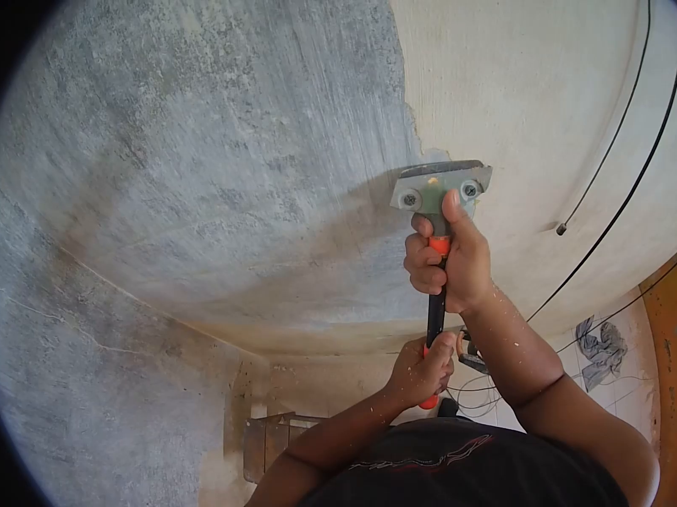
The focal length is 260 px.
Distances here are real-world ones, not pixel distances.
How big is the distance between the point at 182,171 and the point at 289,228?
15.4cm

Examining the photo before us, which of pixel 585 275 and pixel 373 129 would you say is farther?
pixel 585 275

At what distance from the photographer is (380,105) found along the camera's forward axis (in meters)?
0.181

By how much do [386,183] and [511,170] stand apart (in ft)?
0.446

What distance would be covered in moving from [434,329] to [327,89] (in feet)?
0.867

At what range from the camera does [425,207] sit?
230 millimetres

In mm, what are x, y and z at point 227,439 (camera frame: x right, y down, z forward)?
(-551, 854, 911)

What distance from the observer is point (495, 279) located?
454 millimetres

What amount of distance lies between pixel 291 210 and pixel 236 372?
113.5cm

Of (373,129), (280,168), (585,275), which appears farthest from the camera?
(585,275)

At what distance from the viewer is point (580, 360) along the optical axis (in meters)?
1.012

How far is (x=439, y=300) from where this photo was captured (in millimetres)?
259

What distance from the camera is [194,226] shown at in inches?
12.87

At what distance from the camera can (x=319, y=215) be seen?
30.6cm

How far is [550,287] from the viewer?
47.8 cm

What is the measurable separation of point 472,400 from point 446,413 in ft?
0.554

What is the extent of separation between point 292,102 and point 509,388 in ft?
1.334

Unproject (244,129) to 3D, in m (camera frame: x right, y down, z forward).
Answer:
(-0.085, -0.109, 0.202)

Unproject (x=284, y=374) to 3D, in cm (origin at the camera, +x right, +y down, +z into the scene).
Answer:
(-32.6, 68.6, 136.3)

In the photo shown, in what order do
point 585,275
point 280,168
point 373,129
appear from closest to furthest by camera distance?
point 373,129 → point 280,168 → point 585,275

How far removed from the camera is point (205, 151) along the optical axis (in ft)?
0.722

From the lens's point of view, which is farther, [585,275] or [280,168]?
[585,275]
